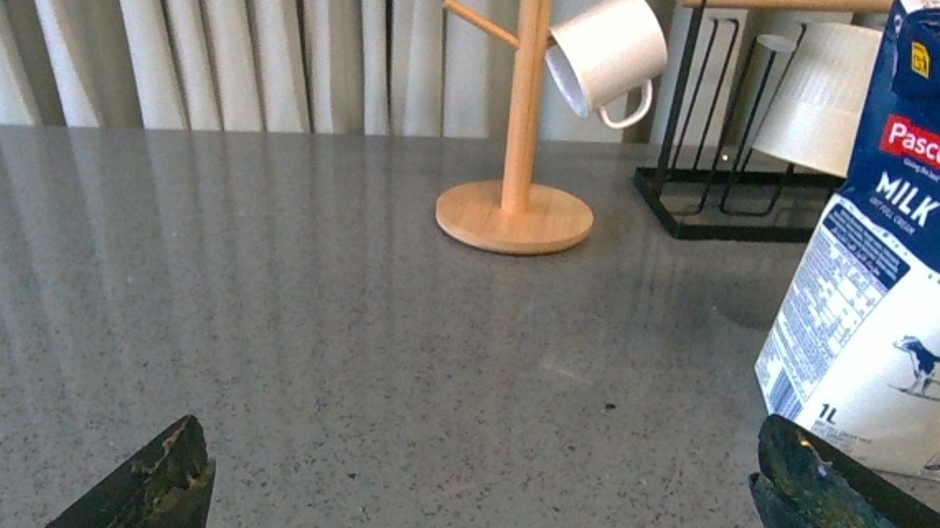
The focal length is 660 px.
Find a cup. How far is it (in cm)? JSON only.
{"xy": [607, 53], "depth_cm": 46.0}
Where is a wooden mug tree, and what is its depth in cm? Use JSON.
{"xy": [513, 215], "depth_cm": 53.1}
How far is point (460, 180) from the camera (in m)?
0.64
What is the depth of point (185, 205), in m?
0.57
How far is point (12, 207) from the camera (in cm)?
56.5
